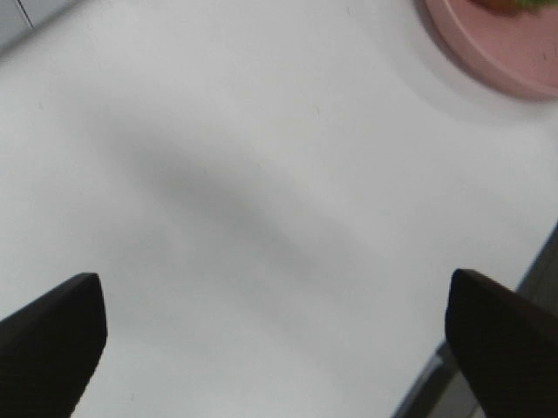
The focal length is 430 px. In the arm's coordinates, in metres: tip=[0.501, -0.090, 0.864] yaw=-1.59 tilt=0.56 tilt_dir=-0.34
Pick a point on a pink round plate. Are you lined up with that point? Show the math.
Pink round plate: pixel (510, 50)
Where the gripper would land: (223, 280)
Gap right in the image ≈ 0.244 m
Gap up in the image ≈ 0.197 m
Image right, in the arm's axes = (cos(yaw), sin(yaw)) = (cos(-1.59), sin(-1.59)) = (-0.019, -1.000)
Image up, in the arm's axes = (-sin(yaw), cos(yaw)) = (1.000, -0.019)
Move = gap right · image right + gap up · image up = 0.244 · (-0.019, -1.000) + 0.197 · (1.000, -0.019) = (0.192, -0.248) m
Target = tip + move = (0.501, -0.090) + (0.192, -0.248) = (0.693, -0.338) m
Distance to move = √(0.192² + (-0.248)²) = 0.314 m
Lined up (within 0.02 m)? 0.314 ≥ 0.02, so no
